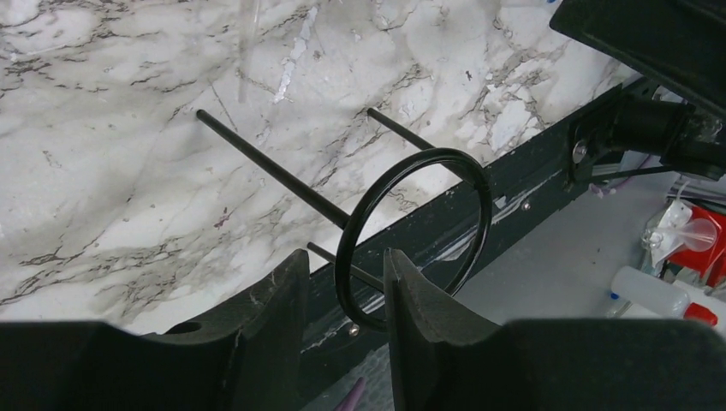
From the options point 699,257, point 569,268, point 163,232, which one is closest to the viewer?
point 163,232

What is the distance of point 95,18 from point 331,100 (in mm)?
126

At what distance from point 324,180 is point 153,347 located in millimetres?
224

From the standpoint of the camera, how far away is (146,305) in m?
0.223

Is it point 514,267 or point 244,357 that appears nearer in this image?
point 244,357

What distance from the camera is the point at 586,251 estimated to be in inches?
22.63

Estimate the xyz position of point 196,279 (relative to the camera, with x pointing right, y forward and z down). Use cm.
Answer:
(-10.8, 23.5, 4.4)

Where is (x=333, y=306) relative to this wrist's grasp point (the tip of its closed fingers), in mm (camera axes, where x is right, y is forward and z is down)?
(-21, 165, 63)

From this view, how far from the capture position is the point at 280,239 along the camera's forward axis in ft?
0.851

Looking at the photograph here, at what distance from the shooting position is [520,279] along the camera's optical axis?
19.03 inches

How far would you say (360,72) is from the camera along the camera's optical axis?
0.246 m

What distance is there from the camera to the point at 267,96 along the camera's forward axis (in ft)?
0.714

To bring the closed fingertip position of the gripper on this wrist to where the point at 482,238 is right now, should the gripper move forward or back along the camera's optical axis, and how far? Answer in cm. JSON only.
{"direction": "forward", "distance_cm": 2.4}

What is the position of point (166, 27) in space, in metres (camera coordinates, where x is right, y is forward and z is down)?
(-0.097, 0.178, -0.088)

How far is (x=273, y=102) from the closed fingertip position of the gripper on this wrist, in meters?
0.120

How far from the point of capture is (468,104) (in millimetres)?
315

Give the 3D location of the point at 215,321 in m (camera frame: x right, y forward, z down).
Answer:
(-0.031, 0.077, 0.023)

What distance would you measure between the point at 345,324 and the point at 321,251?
8.2cm

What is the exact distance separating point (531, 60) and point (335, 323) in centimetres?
29.6

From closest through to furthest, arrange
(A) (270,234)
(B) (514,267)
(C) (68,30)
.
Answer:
(C) (68,30) → (A) (270,234) → (B) (514,267)

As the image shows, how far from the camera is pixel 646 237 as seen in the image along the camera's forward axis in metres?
0.697

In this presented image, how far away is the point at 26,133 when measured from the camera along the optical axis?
0.163 m

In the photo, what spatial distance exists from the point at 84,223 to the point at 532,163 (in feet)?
1.297

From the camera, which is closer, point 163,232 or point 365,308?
point 163,232

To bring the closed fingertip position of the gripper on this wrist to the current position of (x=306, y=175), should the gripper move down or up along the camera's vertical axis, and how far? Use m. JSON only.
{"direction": "up", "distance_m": 0.042}

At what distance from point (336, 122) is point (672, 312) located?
0.701m

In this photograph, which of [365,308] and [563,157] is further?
[563,157]
